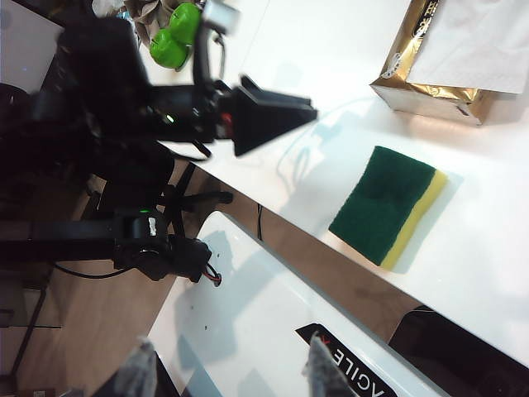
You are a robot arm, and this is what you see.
If the image were rotated 180 degrees, which side would the tissue pack be on, left or right? left
Would moving the gripper right in the camera's view bring it closer to the sponge? yes
Suppose a fan blew on the tissue pack from the side that faces away from the centre of the picture. Which way would it get pushed, left or right? left
The sponge lands on which side, left or right, if the image is flipped top-to-bottom? right
